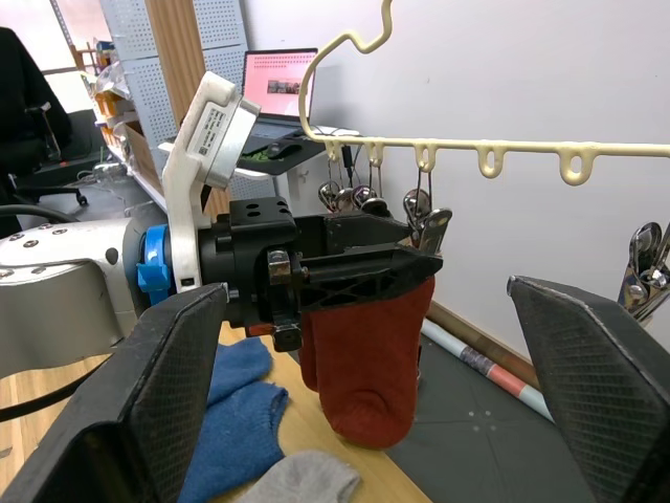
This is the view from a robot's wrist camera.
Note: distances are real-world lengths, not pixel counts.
Prompt: Can you measure pixel (266,155) to pixel (599,309)?
Response: Somewhere around 101.5 centimetres.

Prompt: What depth does the camera see pixel (599,309) at?
Response: That's 7.6 centimetres.

Prompt: Please report the distance between the lens and pixel (177,374).
Response: 7.2 centimetres, roughly.

Prompt: Is pixel (599,384) set back farther from the camera than pixel (209,157)? Answer yes or no.
Response: no

Prompt: How far away from the viewer does pixel (222,173) sit?
Response: About 16.7 centimetres.

Prompt: If I'm looking through this camera, how far away is pixel (91,302)?
Response: I'd estimate 16.7 centimetres.

Prompt: What distance separates pixel (266,155) from the camera?
Response: I'd estimate 103.3 centimetres.

